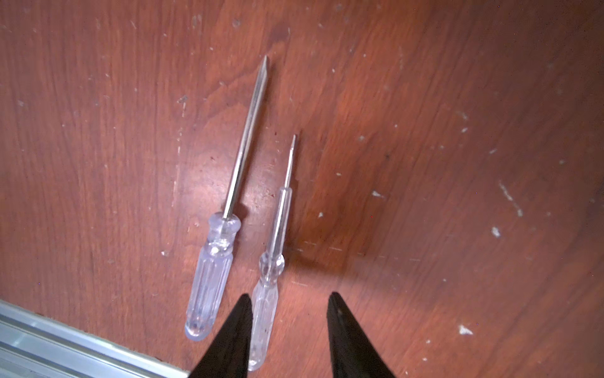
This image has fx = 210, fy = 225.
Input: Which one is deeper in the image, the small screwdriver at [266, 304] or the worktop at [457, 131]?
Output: small screwdriver
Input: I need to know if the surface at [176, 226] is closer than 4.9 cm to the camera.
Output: No.
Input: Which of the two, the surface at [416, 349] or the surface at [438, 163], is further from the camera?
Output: surface at [416, 349]
